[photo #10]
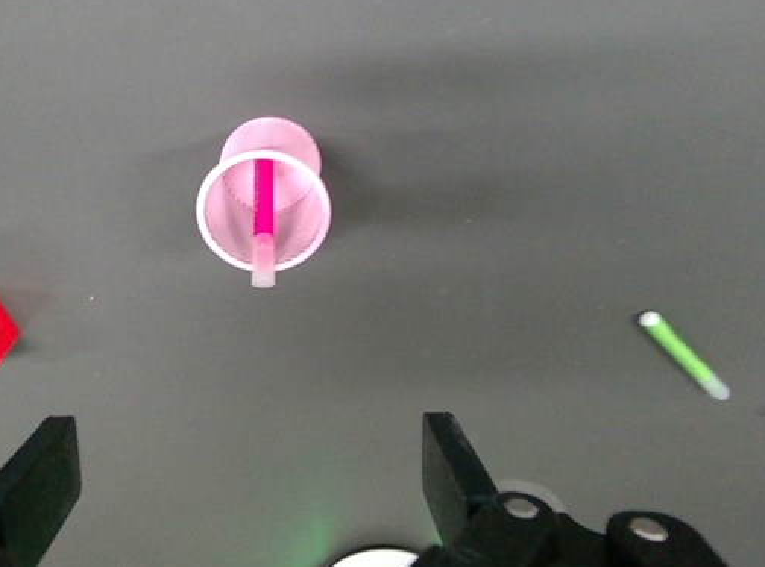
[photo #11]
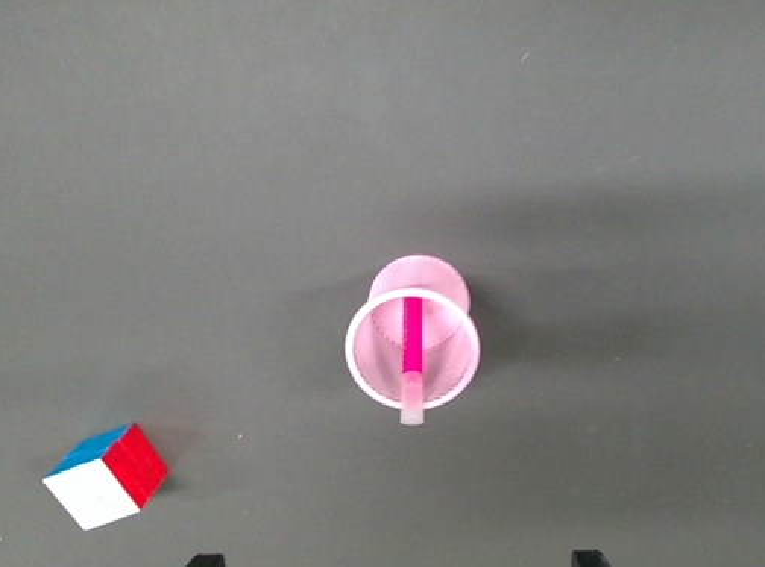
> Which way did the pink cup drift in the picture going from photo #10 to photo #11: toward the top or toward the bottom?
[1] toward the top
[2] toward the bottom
2
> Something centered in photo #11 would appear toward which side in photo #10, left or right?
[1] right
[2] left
2
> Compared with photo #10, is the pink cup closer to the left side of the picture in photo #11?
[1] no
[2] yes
1
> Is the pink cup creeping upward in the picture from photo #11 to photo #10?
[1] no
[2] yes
2
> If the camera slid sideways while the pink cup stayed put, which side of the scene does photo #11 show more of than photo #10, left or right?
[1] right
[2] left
2
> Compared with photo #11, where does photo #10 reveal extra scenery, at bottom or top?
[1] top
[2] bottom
2
